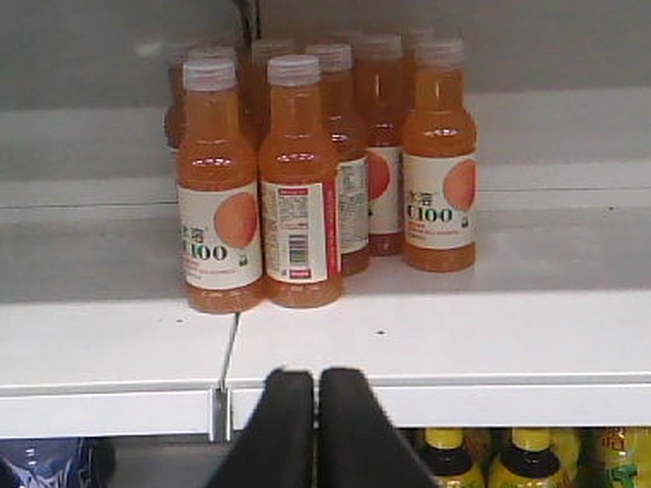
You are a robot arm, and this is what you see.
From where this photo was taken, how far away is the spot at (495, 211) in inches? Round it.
The depth is 35 in.
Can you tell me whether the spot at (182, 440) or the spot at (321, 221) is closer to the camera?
It looks like the spot at (321, 221) is nearer.
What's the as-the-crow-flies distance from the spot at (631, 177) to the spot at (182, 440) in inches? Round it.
roughly 23 in
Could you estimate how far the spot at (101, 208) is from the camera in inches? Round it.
35 in, roughly.
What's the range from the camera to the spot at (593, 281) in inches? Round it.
Estimated at 28 in.
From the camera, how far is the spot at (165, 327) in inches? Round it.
It's 26 in away.
